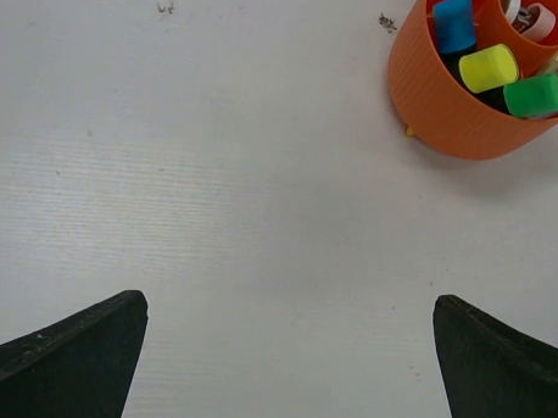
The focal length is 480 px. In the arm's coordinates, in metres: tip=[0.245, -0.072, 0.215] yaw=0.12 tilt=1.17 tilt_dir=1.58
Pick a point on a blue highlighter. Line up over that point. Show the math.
Blue highlighter: pixel (452, 23)
Spot straight below the gripper: (228, 345)
Error right in the picture: about 0.135 m
Error up in the picture: about 0.214 m
Picture right, in the arm's axes = (cos(yaw), sin(yaw)) = (cos(0.12), sin(0.12)) = (0.993, 0.120)
Picture up, in the arm's axes = (-sin(yaw), cos(yaw)) = (-0.120, 0.993)
Move = error right * picture right + error up * picture up = 0.135 * (0.993, 0.120) + 0.214 * (-0.120, 0.993) = (0.108, 0.229) m
New position = tip + move = (0.245, -0.072) + (0.108, 0.229) = (0.353, 0.157) m
Length of the move = sqrt(0.108^2 + 0.229^2) = 0.253 m
Lined up already (within 0.02 m)? 0.253 >= 0.02, so no
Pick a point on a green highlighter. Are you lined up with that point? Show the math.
Green highlighter: pixel (534, 95)
Spot straight below the gripper: (228, 345)
Error right in the picture: about 0.176 m
Error up in the picture: about 0.152 m
Picture right, in the arm's axes = (cos(yaw), sin(yaw)) = (cos(0.12), sin(0.12)) = (0.993, 0.120)
Picture up, in the arm's axes = (-sin(yaw), cos(yaw)) = (-0.120, 0.993)
Move = error right * picture right + error up * picture up = 0.176 * (0.993, 0.120) + 0.152 * (-0.120, 0.993) = (0.157, 0.172) m
New position = tip + move = (0.245, -0.072) + (0.157, 0.172) = (0.402, 0.100) m
Length of the move = sqrt(0.157^2 + 0.172^2) = 0.233 m
Lined up (within 0.02 m)? 0.233 >= 0.02, so no
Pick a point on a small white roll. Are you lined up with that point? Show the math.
Small white roll: pixel (542, 26)
Spot straight below the gripper: (228, 345)
Error right in the picture: about 0.198 m
Error up in the picture: about 0.215 m
Picture right, in the arm's axes = (cos(yaw), sin(yaw)) = (cos(0.12), sin(0.12)) = (0.993, 0.120)
Picture up, in the arm's axes = (-sin(yaw), cos(yaw)) = (-0.120, 0.993)
Move = error right * picture right + error up * picture up = 0.198 * (0.993, 0.120) + 0.215 * (-0.120, 0.993) = (0.171, 0.237) m
New position = tip + move = (0.245, -0.072) + (0.171, 0.237) = (0.416, 0.165) m
Length of the move = sqrt(0.171^2 + 0.237^2) = 0.292 m
Lined up (within 0.02 m)? 0.292 >= 0.02, so no
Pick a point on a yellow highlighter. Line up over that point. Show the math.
Yellow highlighter: pixel (489, 66)
Spot straight below the gripper: (228, 345)
Error right in the picture: about 0.144 m
Error up in the picture: about 0.166 m
Picture right, in the arm's axes = (cos(yaw), sin(yaw)) = (cos(0.12), sin(0.12)) = (0.993, 0.120)
Picture up, in the arm's axes = (-sin(yaw), cos(yaw)) = (-0.120, 0.993)
Move = error right * picture right + error up * picture up = 0.144 * (0.993, 0.120) + 0.166 * (-0.120, 0.993) = (0.123, 0.182) m
New position = tip + move = (0.245, -0.072) + (0.123, 0.182) = (0.368, 0.110) m
Length of the move = sqrt(0.123^2 + 0.182^2) = 0.220 m
Lined up already (within 0.02 m)? 0.220 >= 0.02, so no
